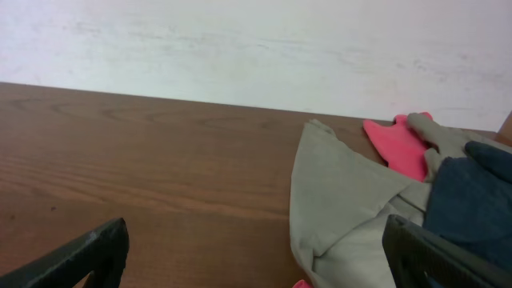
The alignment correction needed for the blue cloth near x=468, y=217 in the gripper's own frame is 249 millimeters right and 132 millimeters down.
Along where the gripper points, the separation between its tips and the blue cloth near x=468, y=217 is 167 millimeters.
